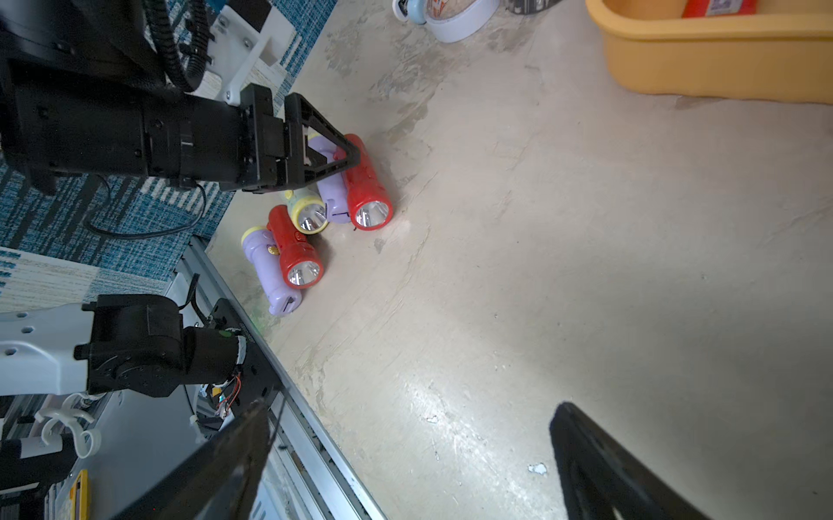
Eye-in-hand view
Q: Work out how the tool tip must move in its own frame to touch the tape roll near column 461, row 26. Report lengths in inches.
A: 2.1 in to the right, 6.3 in up and 13.7 in forward
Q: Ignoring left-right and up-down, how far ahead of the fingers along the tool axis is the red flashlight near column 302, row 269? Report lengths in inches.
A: 9.2 in
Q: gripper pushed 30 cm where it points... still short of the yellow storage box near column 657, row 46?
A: no
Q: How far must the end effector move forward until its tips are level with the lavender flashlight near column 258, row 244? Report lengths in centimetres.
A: 29.1 cm
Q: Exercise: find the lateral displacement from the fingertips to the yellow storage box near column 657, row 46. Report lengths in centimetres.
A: 14.8 cm to the right
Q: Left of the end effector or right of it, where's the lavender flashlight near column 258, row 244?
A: left
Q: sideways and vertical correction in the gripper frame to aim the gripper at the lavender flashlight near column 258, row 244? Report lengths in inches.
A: 8.1 in to the left and 2.8 in down
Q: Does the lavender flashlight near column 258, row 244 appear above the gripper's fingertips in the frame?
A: yes
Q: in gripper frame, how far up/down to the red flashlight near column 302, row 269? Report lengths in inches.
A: 3.0 in down
